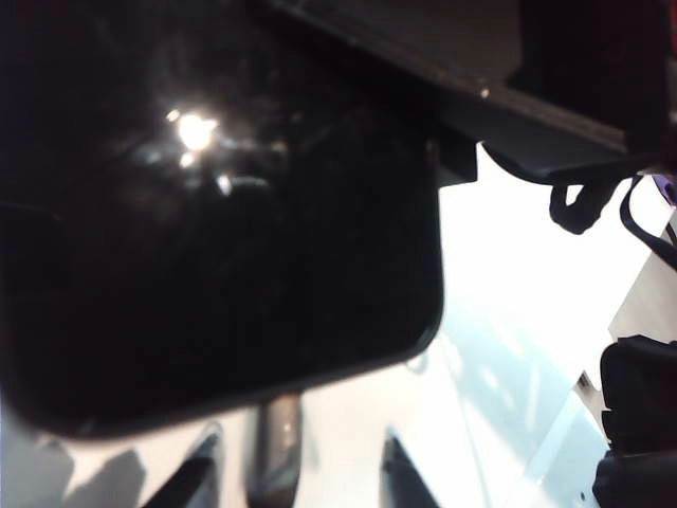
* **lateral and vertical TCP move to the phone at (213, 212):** 12 mm to the left, then 49 mm up
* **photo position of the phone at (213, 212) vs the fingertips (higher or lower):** higher
